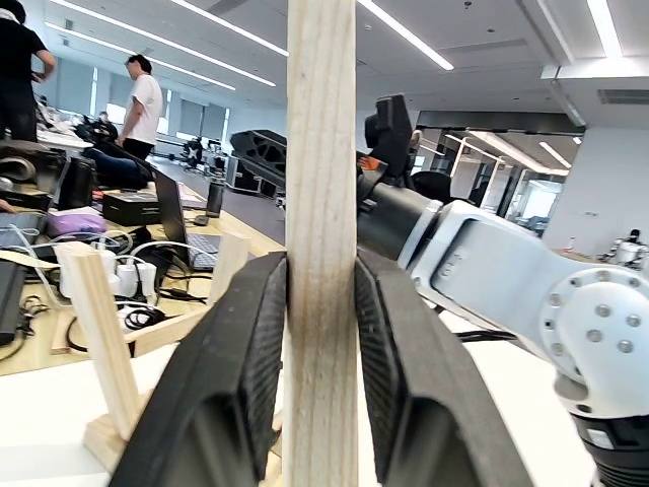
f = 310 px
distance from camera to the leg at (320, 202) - 9 cm
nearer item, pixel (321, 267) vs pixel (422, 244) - Pixel (321, 267)
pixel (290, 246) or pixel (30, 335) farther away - Pixel (30, 335)
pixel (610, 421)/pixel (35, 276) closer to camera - Pixel (610, 421)
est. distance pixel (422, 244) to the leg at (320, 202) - 12 cm
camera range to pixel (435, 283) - 18 cm
